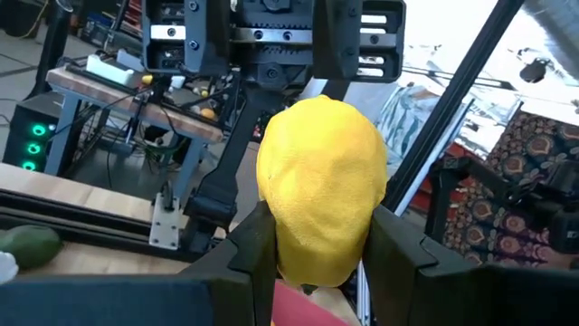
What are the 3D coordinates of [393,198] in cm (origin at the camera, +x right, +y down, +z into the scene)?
(22.4, 7.3, 64.0)

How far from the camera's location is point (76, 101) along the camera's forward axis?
1318mm

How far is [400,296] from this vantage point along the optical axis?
7.0 centimetres

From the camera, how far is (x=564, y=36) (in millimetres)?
2807

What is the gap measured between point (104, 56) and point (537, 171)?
257.1 centimetres

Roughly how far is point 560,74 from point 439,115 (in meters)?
3.946

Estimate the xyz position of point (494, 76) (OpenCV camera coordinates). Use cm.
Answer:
(241.9, -105.9, 345.5)

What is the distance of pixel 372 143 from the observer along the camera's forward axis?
3.58 inches

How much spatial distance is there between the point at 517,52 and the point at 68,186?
435.2 centimetres

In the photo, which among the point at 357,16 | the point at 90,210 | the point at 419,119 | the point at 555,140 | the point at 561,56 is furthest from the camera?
the point at 561,56

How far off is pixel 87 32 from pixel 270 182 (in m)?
6.768

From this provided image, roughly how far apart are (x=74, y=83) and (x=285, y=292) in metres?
1.343

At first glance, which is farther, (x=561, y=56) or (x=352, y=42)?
(x=561, y=56)

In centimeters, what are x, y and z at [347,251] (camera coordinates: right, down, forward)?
(1.8, 2.7, 9.2)

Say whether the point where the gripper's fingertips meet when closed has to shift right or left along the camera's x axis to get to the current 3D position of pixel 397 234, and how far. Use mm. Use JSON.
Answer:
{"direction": "right", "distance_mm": 18}

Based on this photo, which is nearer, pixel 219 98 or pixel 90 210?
pixel 90 210

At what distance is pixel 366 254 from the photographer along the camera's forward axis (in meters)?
0.091

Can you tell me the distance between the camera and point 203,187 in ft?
1.690

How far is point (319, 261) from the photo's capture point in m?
0.093

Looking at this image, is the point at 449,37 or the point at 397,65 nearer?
the point at 397,65

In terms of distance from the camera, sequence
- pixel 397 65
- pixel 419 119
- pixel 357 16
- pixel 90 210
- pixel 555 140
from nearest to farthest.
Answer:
pixel 357 16 → pixel 397 65 → pixel 90 210 → pixel 555 140 → pixel 419 119

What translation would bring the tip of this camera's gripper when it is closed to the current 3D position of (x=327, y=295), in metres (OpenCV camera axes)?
(0.072, 0.272, 0.544)

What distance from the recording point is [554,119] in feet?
5.456

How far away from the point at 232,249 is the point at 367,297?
0.661m

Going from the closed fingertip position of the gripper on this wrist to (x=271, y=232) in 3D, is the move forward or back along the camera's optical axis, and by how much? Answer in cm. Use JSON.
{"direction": "back", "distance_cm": 2.3}

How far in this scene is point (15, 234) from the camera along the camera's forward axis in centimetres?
38.2

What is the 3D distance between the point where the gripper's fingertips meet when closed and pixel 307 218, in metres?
0.022
